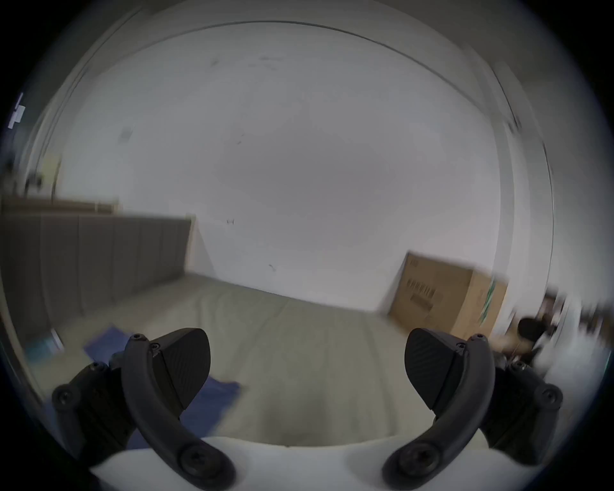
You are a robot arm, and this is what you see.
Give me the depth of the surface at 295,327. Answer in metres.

Close to 0.786m.

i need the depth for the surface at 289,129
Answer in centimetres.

That's 105.3cm.

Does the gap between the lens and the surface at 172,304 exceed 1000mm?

No.

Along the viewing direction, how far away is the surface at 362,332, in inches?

Roughly 34.7in from the viewpoint.

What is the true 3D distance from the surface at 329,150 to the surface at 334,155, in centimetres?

Estimated: 5.0cm.

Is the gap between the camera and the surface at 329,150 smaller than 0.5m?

No.

